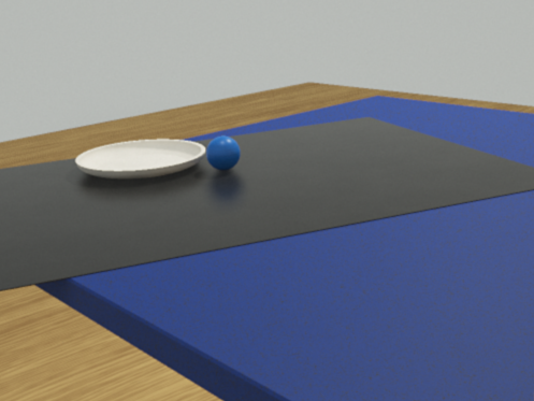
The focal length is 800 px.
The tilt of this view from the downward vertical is 73 degrees.
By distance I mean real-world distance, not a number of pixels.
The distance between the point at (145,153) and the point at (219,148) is 16.3cm.
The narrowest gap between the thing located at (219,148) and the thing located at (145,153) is 0.9cm.
